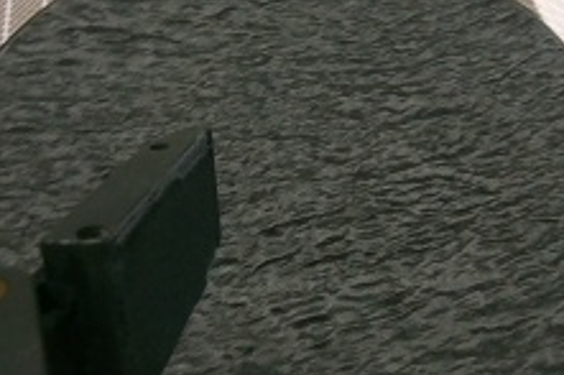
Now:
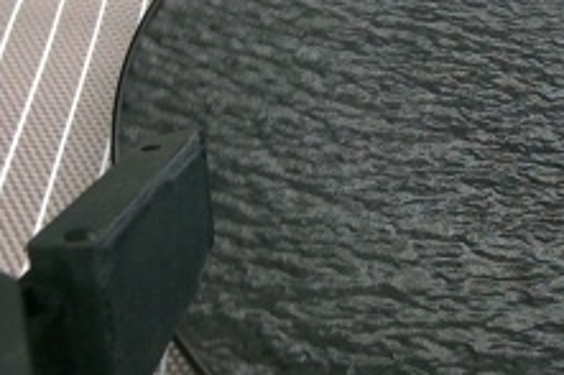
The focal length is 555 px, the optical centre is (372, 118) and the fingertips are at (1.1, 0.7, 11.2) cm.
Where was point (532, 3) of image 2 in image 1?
[364, 16]
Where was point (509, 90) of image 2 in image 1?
[354, 114]
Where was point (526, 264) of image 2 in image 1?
[396, 295]
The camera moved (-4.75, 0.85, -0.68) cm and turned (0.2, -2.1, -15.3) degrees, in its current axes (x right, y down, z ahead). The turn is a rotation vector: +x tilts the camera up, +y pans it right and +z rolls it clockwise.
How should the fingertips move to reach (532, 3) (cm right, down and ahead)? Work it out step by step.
In image 1: (364, 16)
Lens distortion: small
With the camera's turn undone = (364, 16) rotated by (-0.2, 2.1, 15.3) degrees = (411, 22)
Parallax in x = 411 - 532 = -121 px
Pixels from centre = 411 - 372 = 39 px
Depth = (focal length * move right - pixels from centre * move ahead) / parallax = (555 * (-4.75) - 39 * (-0.68)) / (-121) = (-2636.25 - (-26.52)) / (-121) = -2609.73 / (-121) = 21.6 cm
Right of the camera = (x - centre x) * depth / focal length = (532 - 372) * 21.6 / 555 = 6.2 cm
Down from the camera = (y - centre y) * depth / focal length = (3 - 118) * 21.6 / 555 = -4.5 cm
Offset = (right, down, depth) - fingertips = (6.2, -4.5, 21.6) - (1.1, 0.7, 11.2) = (5.1, -5.2, 10.4) cm
Would closing now pinch that exact spot? no
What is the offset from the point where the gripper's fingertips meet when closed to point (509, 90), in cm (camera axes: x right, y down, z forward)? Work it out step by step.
In image 1: (354, 114)
Lens distortion: small
With the camera's turn undone = (354, 114) rotated by (-0.2, 2.1, 15.3) degrees = (376, 114)
Parallax in x = 376 - 509 = -133 px
Pixels from centre = 376 - 372 = 4 px
Depth = (focal length * move right - pixels from centre * move ahead) / parallax = (555 * (-4.75) - 4 * (-0.68)) / (-133) = (-2636.25 - (-2.72)) / (-133) = -2633.53 / (-133) = 19.8 cm
Right of the camera = (x - centre x) * depth / focal length = (509 - 372) * 19.8 / 555 = 4.9 cm
Down from the camera = (y - centre y) * depth / focal length = (90 - 118) * 19.8 / 555 = -1.0 cm
Offset = (right, down, depth) - fingertips = (4.9, -1.0, 19.8) - (1.1, 0.7, 11.2) = (3.8, -1.7, 8.6) cm
Would closing now pinch that exact spot? no
